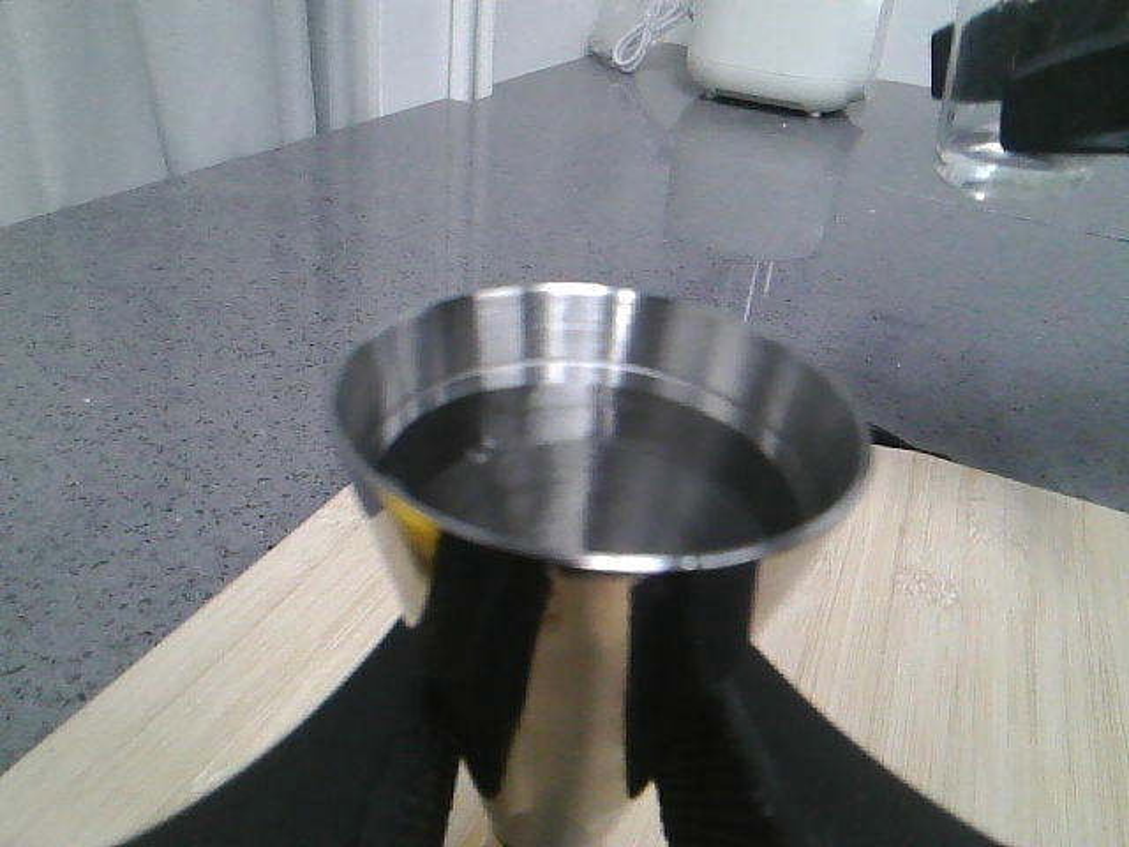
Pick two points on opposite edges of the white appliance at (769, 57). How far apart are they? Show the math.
Actual size: about 19.4 cm
Endpoints: (688, 57), (872, 57)
Size in pixels = 872 - 688 = 184 px
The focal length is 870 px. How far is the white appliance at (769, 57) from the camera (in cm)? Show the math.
Depth = focal length * actual size / size in pixels = 870 * 19.4 / 184 = 91.7 cm
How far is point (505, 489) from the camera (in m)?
0.096
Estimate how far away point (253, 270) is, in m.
0.483
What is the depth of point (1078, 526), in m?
0.321
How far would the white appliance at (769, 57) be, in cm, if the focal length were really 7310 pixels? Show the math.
Depth = focal length * actual size / size in pixels = 7310 * 19.4 / 184 = 770.7 cm
